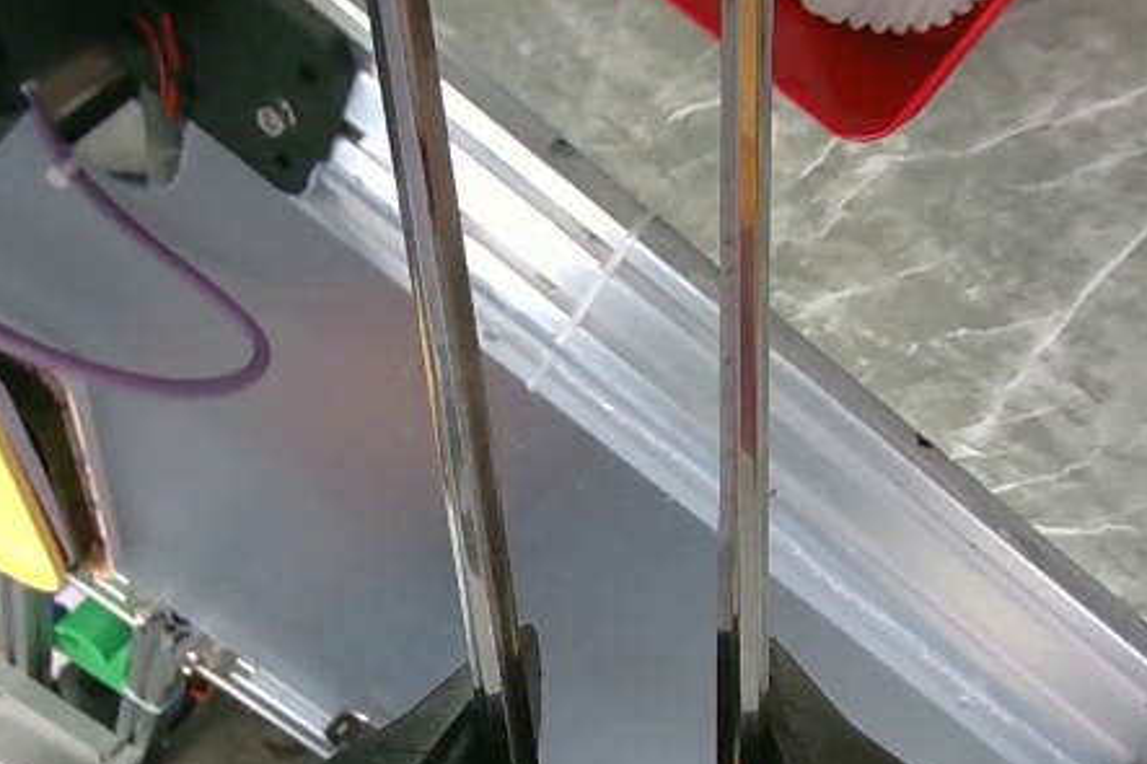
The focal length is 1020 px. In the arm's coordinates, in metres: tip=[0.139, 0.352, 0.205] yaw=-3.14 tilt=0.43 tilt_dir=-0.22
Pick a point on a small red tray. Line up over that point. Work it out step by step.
Small red tray: pixel (866, 84)
Spot straight below the gripper: (950, 136)
Error right in the image ~ -0.013 m
Error up in the image ~ 0.029 m
Image right, in the arm's axes = (cos(yaw), sin(yaw)) = (cos(-3.14), sin(-3.14)) = (-1.000, -0.002)
Image up, in the arm's axes = (-sin(yaw), cos(yaw)) = (0.002, -1.000)
Move = error right * image right + error up * image up = -0.013 * (-1.000, -0.002) + 0.029 * (0.002, -1.000) = (0.013, -0.029) m
Goal = tip + move = (0.139, 0.352) + (0.013, -0.029) = (0.152, 0.323) m
Distance to move = sqrt(0.013**2 + (-0.029)**2) = 0.032 m
Lined up to begin with (within 0.02 m)? 0.032 >= 0.02, so no
